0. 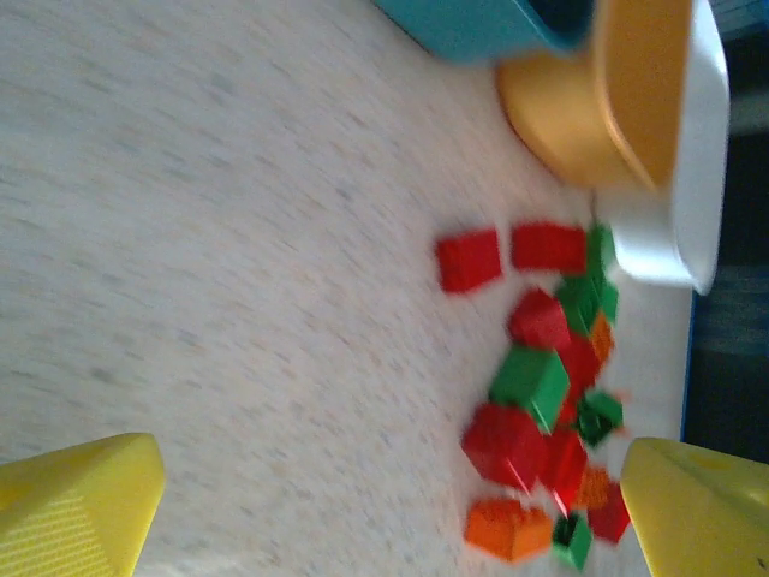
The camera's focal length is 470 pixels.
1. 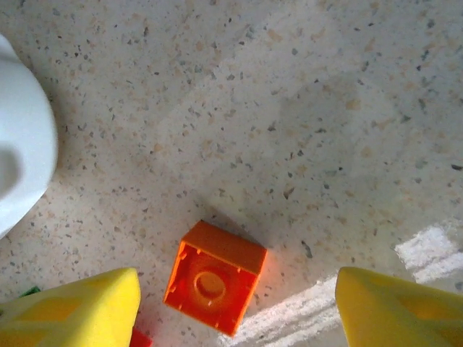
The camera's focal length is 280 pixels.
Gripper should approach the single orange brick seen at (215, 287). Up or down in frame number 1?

down

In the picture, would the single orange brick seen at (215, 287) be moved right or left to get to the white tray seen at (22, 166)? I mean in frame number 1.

left

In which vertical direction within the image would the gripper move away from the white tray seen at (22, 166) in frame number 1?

down

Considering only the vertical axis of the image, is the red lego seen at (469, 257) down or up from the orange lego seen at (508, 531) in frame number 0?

up

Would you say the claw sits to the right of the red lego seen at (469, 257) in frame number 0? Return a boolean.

False

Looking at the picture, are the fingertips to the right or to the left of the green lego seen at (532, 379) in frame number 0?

left

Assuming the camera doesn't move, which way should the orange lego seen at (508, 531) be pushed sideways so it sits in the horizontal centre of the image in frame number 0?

left

